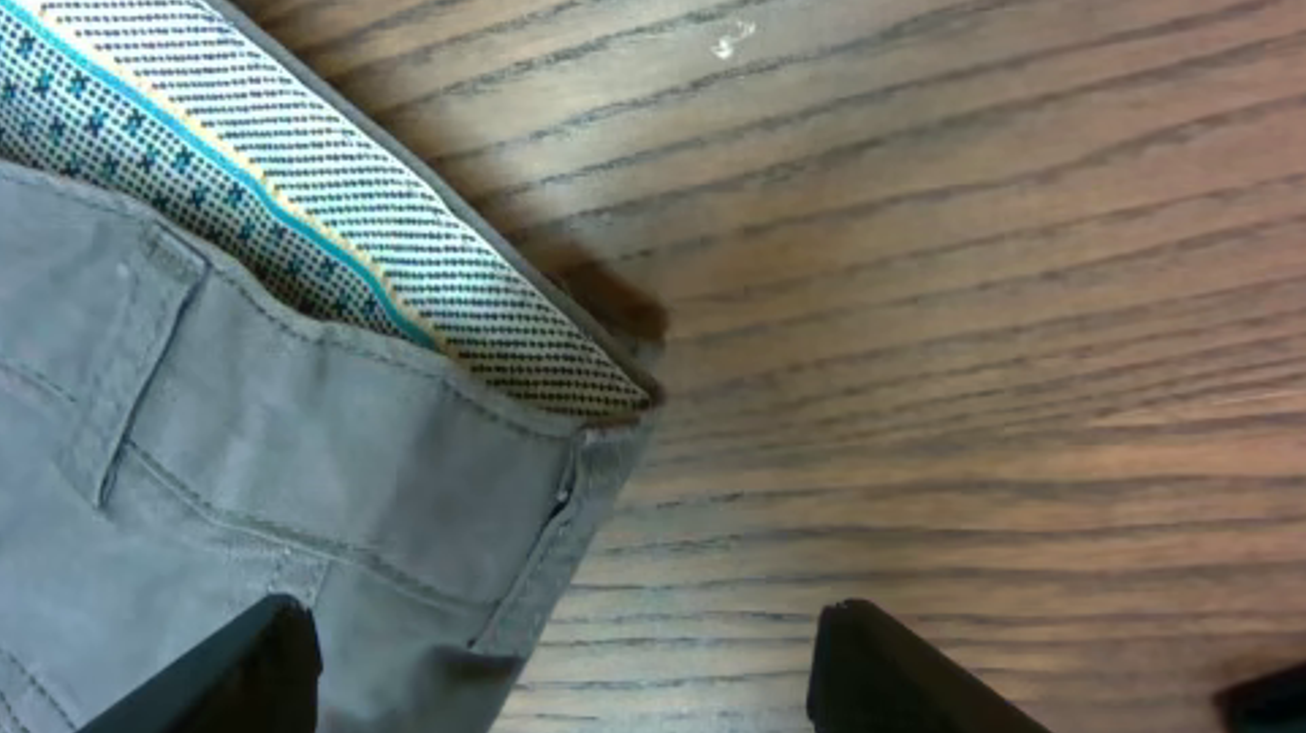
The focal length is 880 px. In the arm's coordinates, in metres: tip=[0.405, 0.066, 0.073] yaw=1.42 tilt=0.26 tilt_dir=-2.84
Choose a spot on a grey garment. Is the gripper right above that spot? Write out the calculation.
Grey garment: pixel (55, 449)
Going straight down, the gripper lands at: (609, 431)
Gap right in the picture ≈ -0.120 m
Gap up in the picture ≈ -0.011 m
Picture right, in the arm's axes = (cos(yaw), sin(yaw)) = (cos(1.42), sin(1.42)) = (0.150, 0.989)
Picture up, in the arm's axes = (-sin(yaw), cos(yaw)) = (-0.989, 0.150)
Move = gap right · picture right + gap up · picture up = -0.120 · (0.150, 0.989) + (-0.011) · (-0.989, 0.150) = (-0.007, -0.120) m
New position = tip + move = (0.405, 0.066) + (-0.007, -0.120) = (0.398, -0.054) m
Distance to move = √((-0.007)² + (-0.120)²) = 0.120 m
Lined up (within 0.02 m)? 0.120 ≥ 0.02, so no
